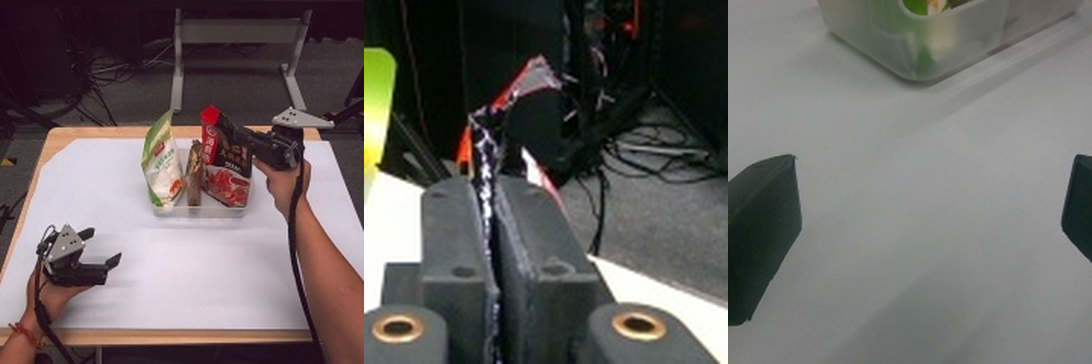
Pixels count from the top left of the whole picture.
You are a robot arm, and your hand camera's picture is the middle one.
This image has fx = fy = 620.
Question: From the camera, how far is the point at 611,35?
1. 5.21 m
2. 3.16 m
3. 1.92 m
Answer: 3.

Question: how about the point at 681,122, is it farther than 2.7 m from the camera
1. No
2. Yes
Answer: 1.

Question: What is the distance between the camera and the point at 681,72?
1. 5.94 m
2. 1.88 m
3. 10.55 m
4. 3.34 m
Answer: 2.

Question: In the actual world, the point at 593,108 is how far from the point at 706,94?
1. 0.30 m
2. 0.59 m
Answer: 1.

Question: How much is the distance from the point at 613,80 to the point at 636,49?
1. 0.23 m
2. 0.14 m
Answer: 2.

